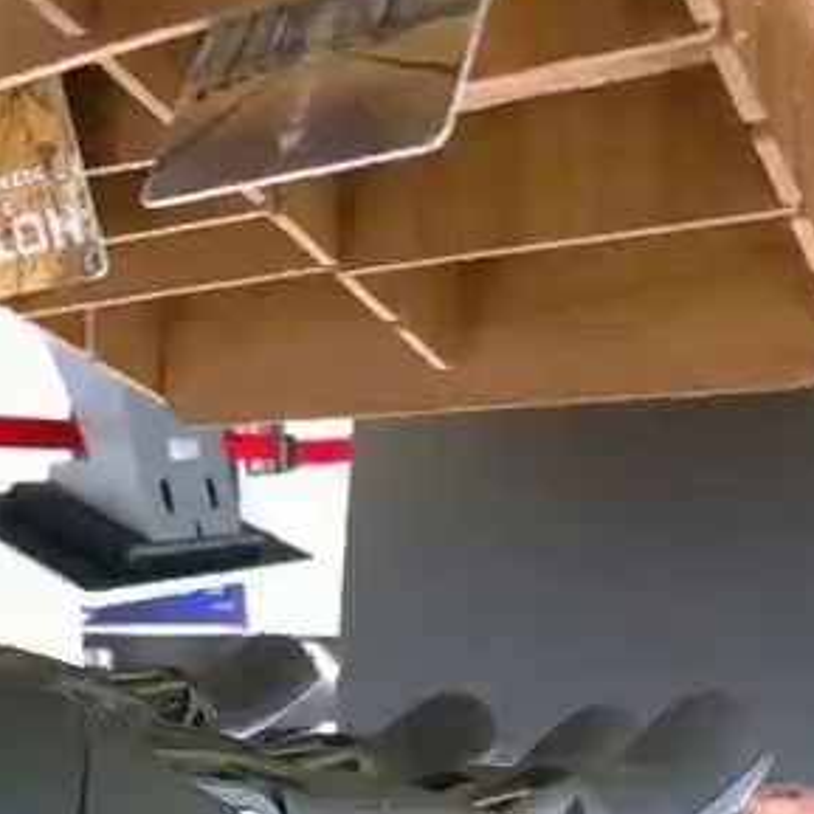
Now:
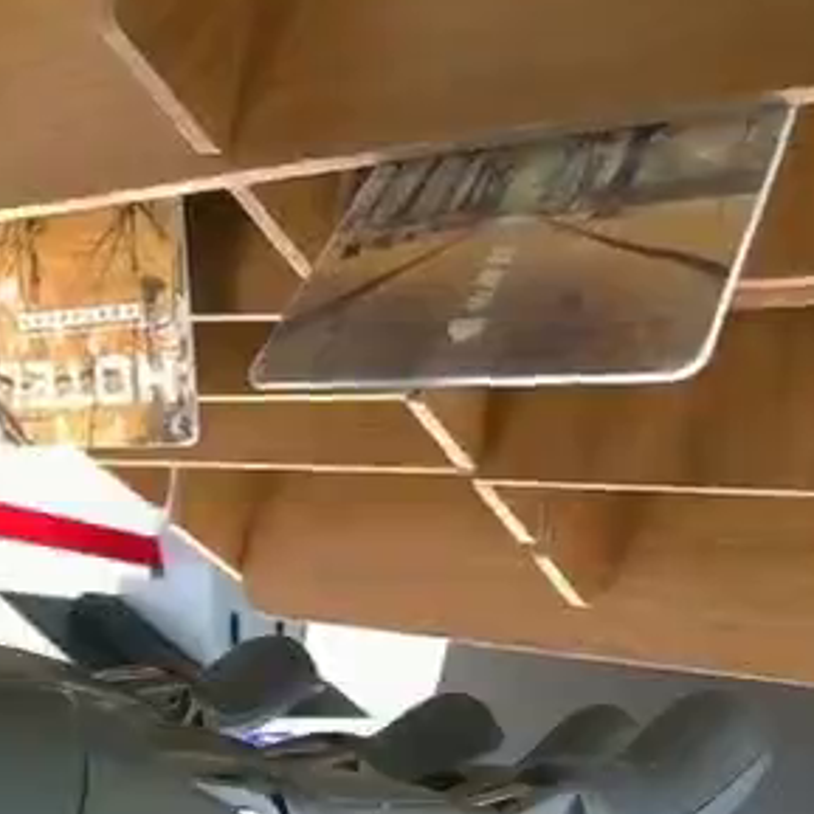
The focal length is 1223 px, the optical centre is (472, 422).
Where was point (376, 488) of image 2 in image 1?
[261, 298]
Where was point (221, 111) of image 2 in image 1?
[80, 0]
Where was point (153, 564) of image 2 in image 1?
[77, 449]
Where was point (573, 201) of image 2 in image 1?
[355, 35]
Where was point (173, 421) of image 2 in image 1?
[84, 258]
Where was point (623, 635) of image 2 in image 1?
[483, 386]
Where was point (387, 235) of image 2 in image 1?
[226, 79]
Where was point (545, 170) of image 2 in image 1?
[334, 14]
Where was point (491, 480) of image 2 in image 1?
[350, 271]
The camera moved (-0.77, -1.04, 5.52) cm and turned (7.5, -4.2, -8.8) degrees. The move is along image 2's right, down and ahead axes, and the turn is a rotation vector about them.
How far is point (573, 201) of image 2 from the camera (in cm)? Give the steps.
Same point in image 1: (355, 35)
Lens distortion: small
Without the rotation = (355, 35) rotated by (-7.5, 4.2, 8.8) degrees = (493, 199)
Disparity in x = 493 - 573 = -80 px
Pixels from centre = 493 - 472 = 21 px
Depth = (focal length · move right - pixels from centre · move ahead) / disparity = (1223 · (-0.77) - 21 · 5.52) / (-80) = (-941.71 - 115.92) / (-80) = -1057.63 / (-80) = 13.2 cm
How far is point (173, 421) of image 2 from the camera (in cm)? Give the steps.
Same point in image 1: (84, 258)
Lens distortion: small
Without the rotation = (84, 258) rotated by (-7.5, 4.2, 8.8) degrees = (201, 371)
Disparity in y = 371 - 421 = -50 px
Pixels from centre = 371 - 422 = -51 px
Depth = (focal length · move down - pixels from centre · move ahead) / disparity = (1223 · (-1.04) - (-51) · 5.52) / (-50) = (-1271.92 - (-281.52)) / (-50) = -990.4 / (-50) = 19.8 cm
